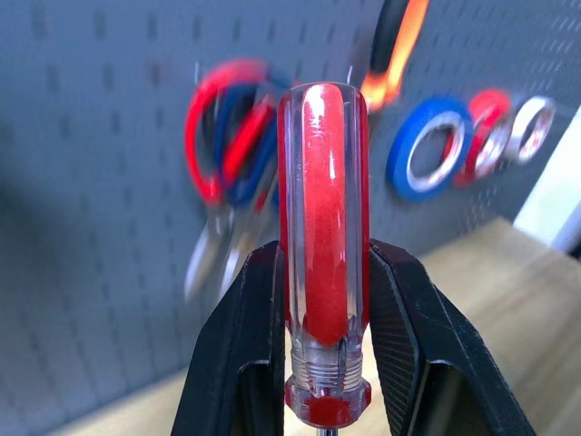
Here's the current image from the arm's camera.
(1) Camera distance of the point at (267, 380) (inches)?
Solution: 2.5
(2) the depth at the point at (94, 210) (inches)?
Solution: 8.5
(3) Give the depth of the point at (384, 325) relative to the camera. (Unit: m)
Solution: 0.079
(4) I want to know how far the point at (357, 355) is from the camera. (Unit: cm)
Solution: 9.3
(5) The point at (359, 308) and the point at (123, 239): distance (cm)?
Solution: 19.6
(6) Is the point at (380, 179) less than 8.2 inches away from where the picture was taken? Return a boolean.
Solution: false
